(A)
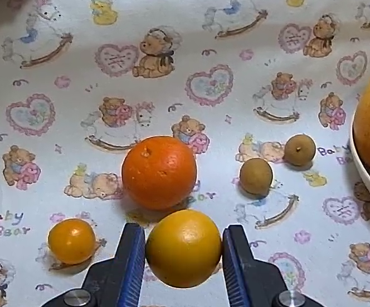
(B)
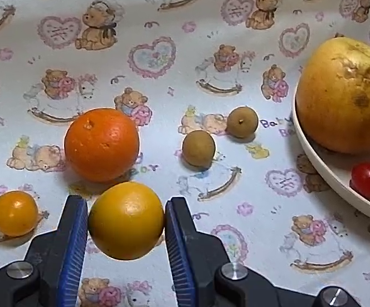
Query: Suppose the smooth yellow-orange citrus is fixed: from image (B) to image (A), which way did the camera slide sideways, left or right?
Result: Left.
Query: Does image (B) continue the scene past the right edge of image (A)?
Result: Yes.
